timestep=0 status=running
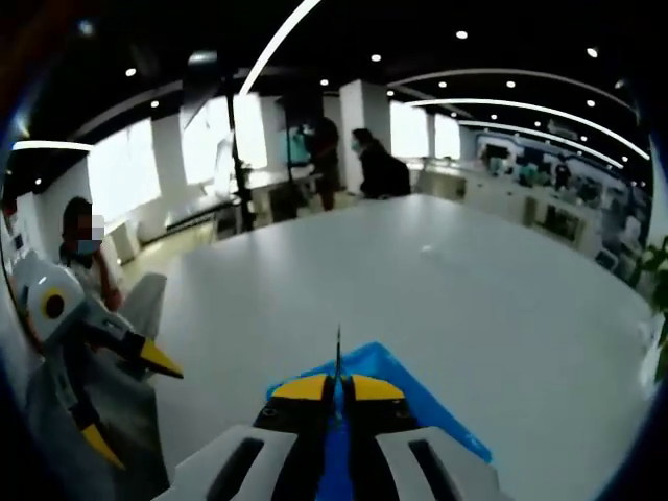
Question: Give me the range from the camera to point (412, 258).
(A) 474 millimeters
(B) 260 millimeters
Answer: A

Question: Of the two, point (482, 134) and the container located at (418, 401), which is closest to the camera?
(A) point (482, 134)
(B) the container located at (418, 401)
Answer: B

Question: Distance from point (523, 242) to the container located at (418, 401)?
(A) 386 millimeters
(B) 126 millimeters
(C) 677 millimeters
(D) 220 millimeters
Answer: C

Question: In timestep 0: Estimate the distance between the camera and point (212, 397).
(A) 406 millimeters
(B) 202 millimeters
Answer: B

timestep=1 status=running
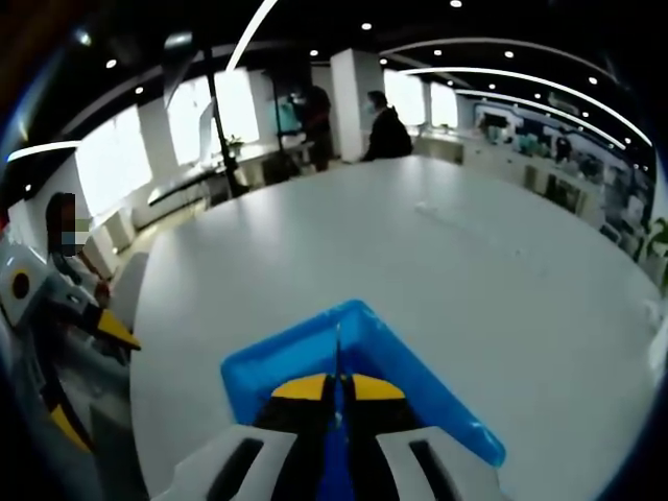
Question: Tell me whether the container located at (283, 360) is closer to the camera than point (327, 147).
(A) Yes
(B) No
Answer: A

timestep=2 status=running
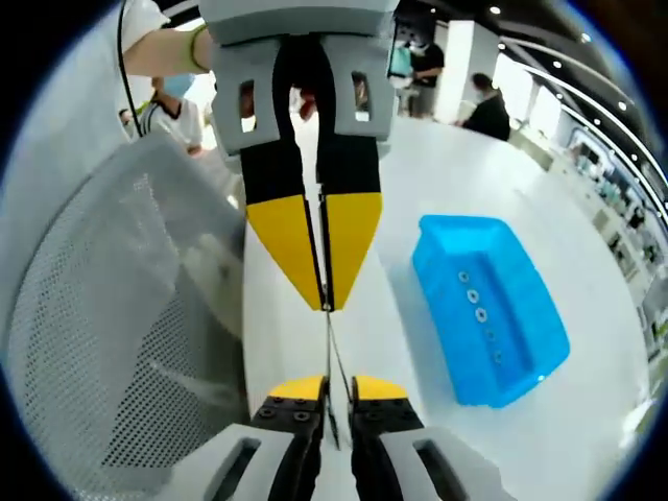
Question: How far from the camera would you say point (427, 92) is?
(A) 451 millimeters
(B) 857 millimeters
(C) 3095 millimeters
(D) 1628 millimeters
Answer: D

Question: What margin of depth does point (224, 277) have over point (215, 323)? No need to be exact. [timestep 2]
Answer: 28 millimeters

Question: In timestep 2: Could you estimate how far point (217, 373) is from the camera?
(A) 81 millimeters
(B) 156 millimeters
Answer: B

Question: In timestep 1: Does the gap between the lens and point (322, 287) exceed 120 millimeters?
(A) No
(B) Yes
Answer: B

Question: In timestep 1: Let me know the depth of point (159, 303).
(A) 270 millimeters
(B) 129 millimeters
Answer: A

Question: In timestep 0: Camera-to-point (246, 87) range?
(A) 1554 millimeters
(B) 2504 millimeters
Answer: B

